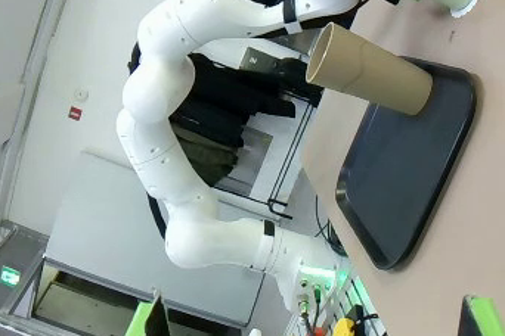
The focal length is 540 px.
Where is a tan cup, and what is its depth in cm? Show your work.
Pixel: (349, 64)
Edges: (362, 98), (378, 47)
Apparent size = √((378 − 362)² + (98 − 47)²) = 53 px
Physical size ≈ 6.9 cm
Distance = focal length × physical size / apparent size = 540 × 6.9 / 53 = 70.3 cm
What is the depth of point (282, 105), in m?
4.207
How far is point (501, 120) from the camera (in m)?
0.520
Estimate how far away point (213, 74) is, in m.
4.132
